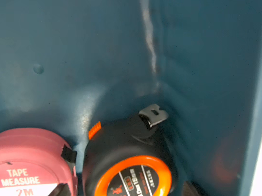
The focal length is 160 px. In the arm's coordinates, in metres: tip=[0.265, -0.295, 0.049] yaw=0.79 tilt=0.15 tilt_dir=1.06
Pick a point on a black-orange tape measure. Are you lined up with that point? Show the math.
Black-orange tape measure: pixel (130, 152)
Going straight down, the gripper lands at: (120, 188)
Error right in the picture: about 0.005 m
Error up in the picture: about 0.026 m
Picture right, in the arm's axes = (cos(yaw), sin(yaw)) = (cos(0.79), sin(0.79)) = (0.704, 0.710)
Picture up, in the arm's axes = (-sin(yaw), cos(yaw)) = (-0.710, 0.704)
Move = error right * picture right + error up * picture up = 0.005 * (0.704, 0.710) + 0.026 * (-0.710, 0.704) = (-0.015, 0.022) m
Goal = tip + move = (0.265, -0.295) + (-0.015, 0.022) = (0.250, -0.273) m
Length of the move = sqrt((-0.015)^2 + 0.022^2) = 0.027 m
Lined up (within 0.02 m)? 0.027 >= 0.02, so no
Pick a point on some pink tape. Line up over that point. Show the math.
Pink tape: pixel (18, 152)
Going straight down, the gripper lands at: (120, 188)
Error right in the picture: about -0.056 m
Error up in the picture: about 0.022 m
Picture right, in the arm's axes = (cos(yaw), sin(yaw)) = (cos(0.79), sin(0.79)) = (0.704, 0.710)
Picture up, in the arm's axes = (-sin(yaw), cos(yaw)) = (-0.710, 0.704)
Move = error right * picture right + error up * picture up = -0.056 * (0.704, 0.710) + 0.022 * (-0.710, 0.704) = (-0.055, -0.024) m
Goal = tip + move = (0.265, -0.295) + (-0.055, -0.024) = (0.210, -0.319) m
Length of the move = sqrt((-0.055)^2 + (-0.024)^2) = 0.060 m
Lined up before the move (within 0.02 m)? 0.060 >= 0.02, so no
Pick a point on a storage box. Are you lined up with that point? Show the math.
Storage box: pixel (32, 27)
Going straight down, the gripper lands at: (120, 188)
Error right in the picture: about -0.041 m
Error up in the picture: about 0.082 m
Picture right, in the arm's axes = (cos(yaw), sin(yaw)) = (cos(0.79), sin(0.79)) = (0.704, 0.710)
Picture up, in the arm's axes = (-sin(yaw), cos(yaw)) = (-0.710, 0.704)
Move = error right * picture right + error up * picture up = -0.041 * (0.704, 0.710) + 0.082 * (-0.710, 0.704) = (-0.087, 0.029) m
Goal = tip + move = (0.265, -0.295) + (-0.087, 0.029) = (0.178, -0.266) m
Length of the move = sqrt((-0.087)^2 + 0.029^2) = 0.092 m
Lined up (within 0.02 m)? 0.092 >= 0.02, so no
